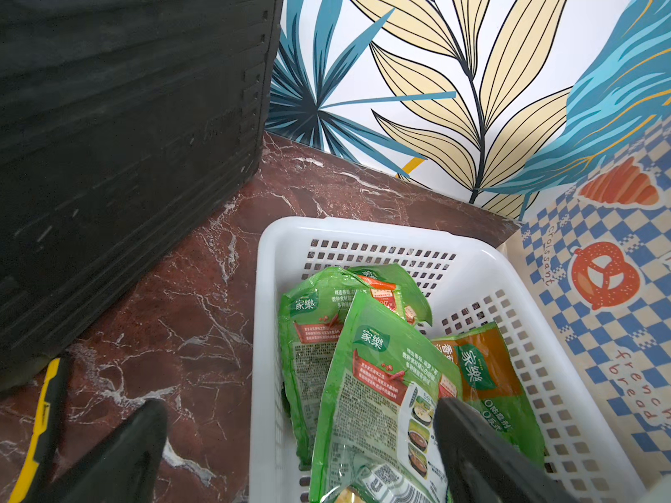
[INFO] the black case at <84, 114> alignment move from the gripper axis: left 12 cm; up 8 cm
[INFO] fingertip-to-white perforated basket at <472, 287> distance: 28 cm
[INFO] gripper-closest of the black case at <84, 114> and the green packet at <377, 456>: the green packet
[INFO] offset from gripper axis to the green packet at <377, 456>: right 5 cm; down 11 cm
